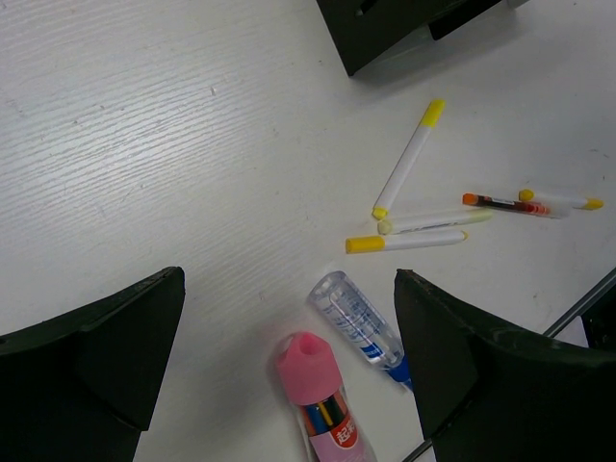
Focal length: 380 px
Query: am i right that the red-ended pen near (x=525, y=204) is further from camera than the pink tube near (x=318, y=395)
Yes or no?
Result: Yes.
Query: Camera-to-surface at (x=115, y=378) range (meters)?
Result: 0.10 m.
Query: Do you think the surface at (x=531, y=336) or the surface at (x=180, y=445) is closer to the camera?
Result: The surface at (x=531, y=336).
